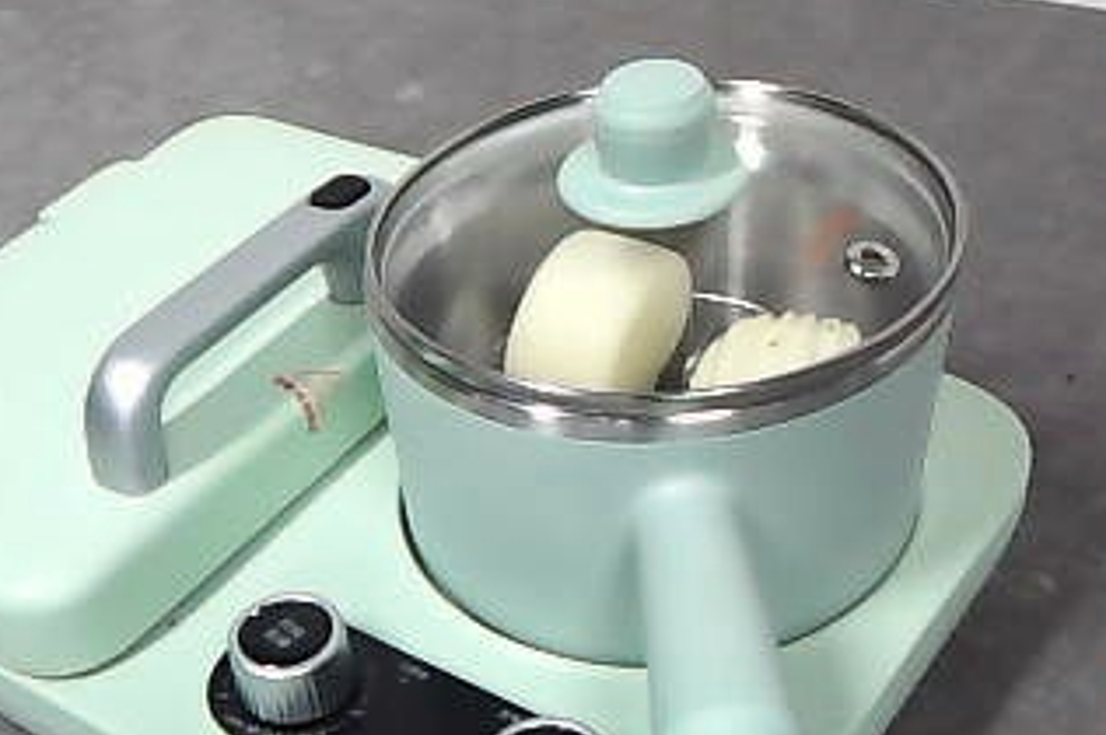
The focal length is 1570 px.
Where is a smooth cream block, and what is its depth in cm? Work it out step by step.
Location: (593, 313)
Edge pixels: (522, 295), (682, 335)
Size in pixels = √((682 − 522)² + (335 − 295)²) = 165 px
Real size ≈ 4.7 cm
Depth = focal length × real size / size in pixels = 1570 × 4.7 / 165 = 44.7 cm
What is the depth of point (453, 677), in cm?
43.5
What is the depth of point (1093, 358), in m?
0.58
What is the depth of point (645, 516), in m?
0.39
